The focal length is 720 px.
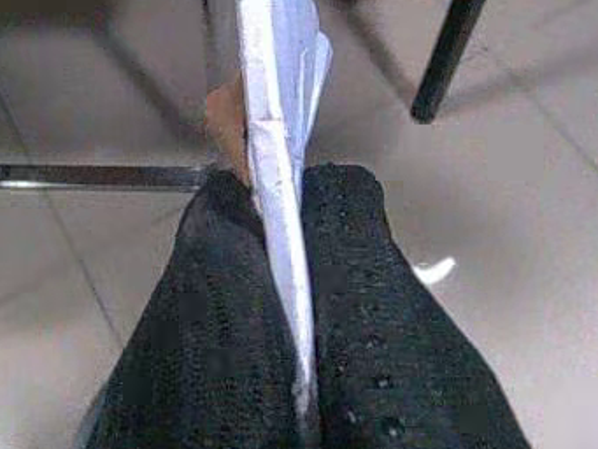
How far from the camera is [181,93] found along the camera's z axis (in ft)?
2.840

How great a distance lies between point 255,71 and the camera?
7.7cm

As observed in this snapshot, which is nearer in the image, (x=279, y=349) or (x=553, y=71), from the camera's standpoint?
(x=279, y=349)

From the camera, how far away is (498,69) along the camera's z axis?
91.9 centimetres

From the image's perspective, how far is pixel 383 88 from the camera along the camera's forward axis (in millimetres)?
893

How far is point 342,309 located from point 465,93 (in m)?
0.874

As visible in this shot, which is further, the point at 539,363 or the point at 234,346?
the point at 539,363

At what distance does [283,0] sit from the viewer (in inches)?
3.44

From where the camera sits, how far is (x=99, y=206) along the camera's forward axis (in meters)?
0.803

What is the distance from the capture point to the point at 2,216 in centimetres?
78.5

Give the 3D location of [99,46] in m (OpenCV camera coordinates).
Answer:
(-0.257, -0.228, 0.880)

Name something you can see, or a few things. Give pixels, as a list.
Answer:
- flat white paper scrap (281, 74)

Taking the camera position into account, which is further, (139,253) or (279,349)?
(139,253)

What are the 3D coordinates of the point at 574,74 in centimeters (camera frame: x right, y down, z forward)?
(34.4, -19.0, 92.8)

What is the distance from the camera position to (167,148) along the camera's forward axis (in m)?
0.837

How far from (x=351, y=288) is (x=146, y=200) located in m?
0.763

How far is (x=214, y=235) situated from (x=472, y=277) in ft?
2.513
